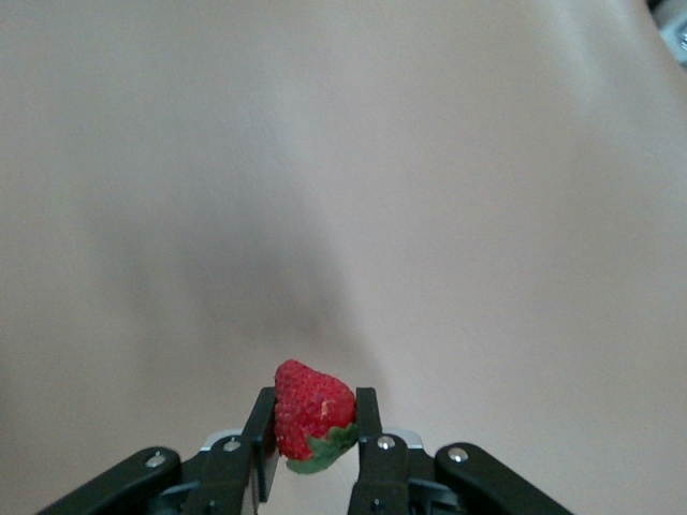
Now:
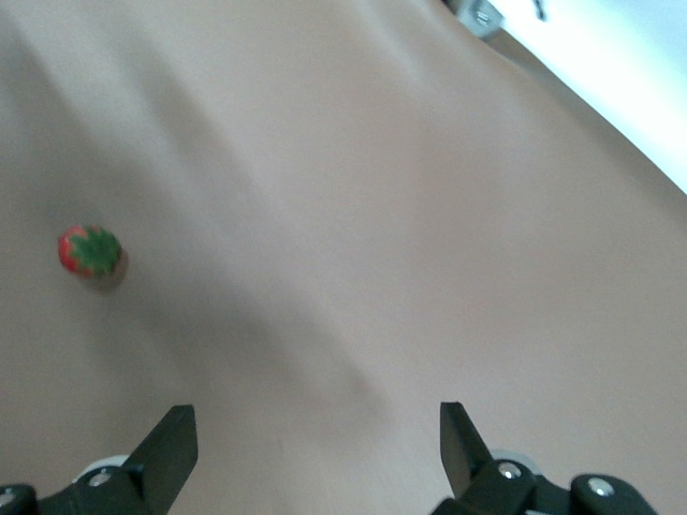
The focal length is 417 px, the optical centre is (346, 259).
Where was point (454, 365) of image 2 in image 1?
[551, 435]
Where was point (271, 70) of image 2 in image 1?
[429, 41]
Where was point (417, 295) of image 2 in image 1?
[529, 343]
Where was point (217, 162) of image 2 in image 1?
[346, 130]
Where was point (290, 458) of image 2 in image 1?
[345, 482]
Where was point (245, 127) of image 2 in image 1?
[385, 98]
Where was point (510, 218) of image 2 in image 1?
[658, 285]
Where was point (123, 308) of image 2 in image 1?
[209, 264]
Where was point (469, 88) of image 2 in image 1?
[648, 121]
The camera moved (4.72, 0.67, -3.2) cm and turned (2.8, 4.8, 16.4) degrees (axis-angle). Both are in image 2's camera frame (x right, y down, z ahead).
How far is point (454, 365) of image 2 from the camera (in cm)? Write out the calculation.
Same point in image 1: (551, 435)
Lens distortion: small
Corrected for the turn = (551, 435) rotated by (-2.8, -4.8, -16.4) degrees = (555, 392)
Shift in x = 555 - 454 = 101 px
Pixels from centre = 555 - 346 = 209 px
Depth = (focal length * move right - pixels from centre * move ahead) / shift = (417 * 4.72 - 209 * (-3.2)) / 101 = (1968.24 - (-668.8)) / 101 = 2637.04 / 101 = 26.1 cm
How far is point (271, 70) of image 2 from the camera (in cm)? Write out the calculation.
Same point in image 1: (429, 41)
Lens distortion: small
Corrected for the turn = (429, 41) rotated by (-2.8, -4.8, -16.4) degrees = (332, 58)
Shift in x = 332 - 271 = 61 px
Pixels from centre = 332 - 346 = -14 px
Depth = (focal length * move right - pixels from centre * move ahead) / shift = (417 * 4.72 - (-14) * (-3.2)) / 61 = (1968.24 - 44.8) / 61 = 1923.44 / 61 = 31.5 cm
